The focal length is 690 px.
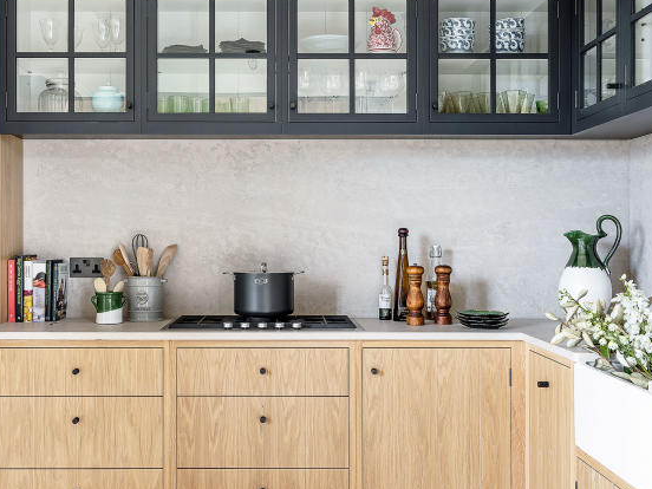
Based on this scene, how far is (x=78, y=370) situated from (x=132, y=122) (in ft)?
3.29

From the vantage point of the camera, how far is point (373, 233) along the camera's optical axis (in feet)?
10.3

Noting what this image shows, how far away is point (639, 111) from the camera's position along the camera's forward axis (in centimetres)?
236

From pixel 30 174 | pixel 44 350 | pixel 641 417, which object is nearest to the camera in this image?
pixel 641 417

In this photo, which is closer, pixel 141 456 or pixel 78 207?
pixel 141 456

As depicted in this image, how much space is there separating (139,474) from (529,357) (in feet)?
4.95

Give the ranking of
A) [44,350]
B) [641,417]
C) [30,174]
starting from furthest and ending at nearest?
[30,174]
[44,350]
[641,417]

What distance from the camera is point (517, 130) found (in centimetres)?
288

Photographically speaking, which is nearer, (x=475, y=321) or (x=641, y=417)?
(x=641, y=417)

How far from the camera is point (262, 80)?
2784mm

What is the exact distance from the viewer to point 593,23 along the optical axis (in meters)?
2.70

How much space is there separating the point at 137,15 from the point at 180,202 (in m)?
0.82

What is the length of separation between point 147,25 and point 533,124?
5.28 feet

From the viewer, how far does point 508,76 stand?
287 centimetres

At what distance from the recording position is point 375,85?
2821 millimetres

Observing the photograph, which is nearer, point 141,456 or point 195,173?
point 141,456

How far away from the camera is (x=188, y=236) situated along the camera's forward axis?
3058mm

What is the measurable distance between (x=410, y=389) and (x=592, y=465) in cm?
71

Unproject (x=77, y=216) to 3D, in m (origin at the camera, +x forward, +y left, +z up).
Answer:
(3.01, 1.12, 0.12)

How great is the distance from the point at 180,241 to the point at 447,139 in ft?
4.20

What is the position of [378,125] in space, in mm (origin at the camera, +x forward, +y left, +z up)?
(2829, -208, 482)

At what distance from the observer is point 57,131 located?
2.71 m

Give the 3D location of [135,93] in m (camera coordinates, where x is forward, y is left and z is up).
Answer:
(2.71, 0.77, 0.61)
